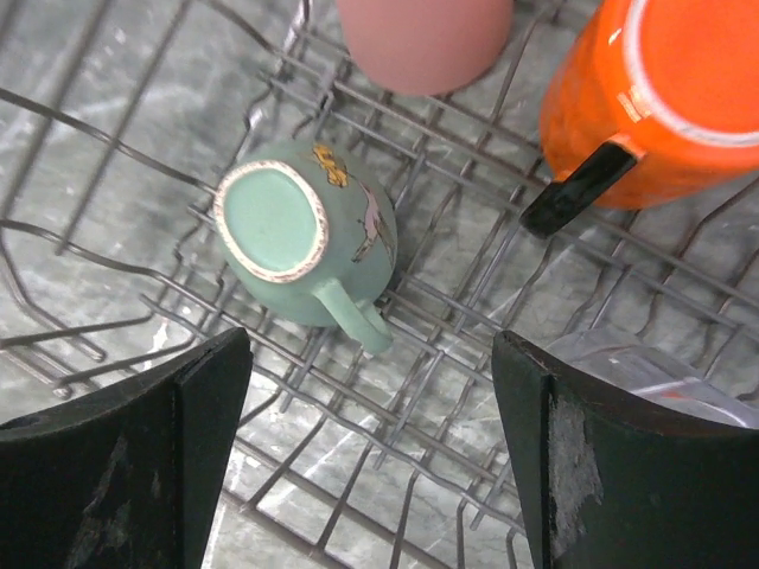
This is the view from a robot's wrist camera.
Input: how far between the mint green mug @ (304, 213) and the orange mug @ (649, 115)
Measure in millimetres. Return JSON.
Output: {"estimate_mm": 123}
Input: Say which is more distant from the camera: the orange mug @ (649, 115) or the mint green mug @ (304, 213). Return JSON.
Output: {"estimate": "mint green mug"}
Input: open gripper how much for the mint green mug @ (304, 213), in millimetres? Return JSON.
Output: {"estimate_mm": 78}
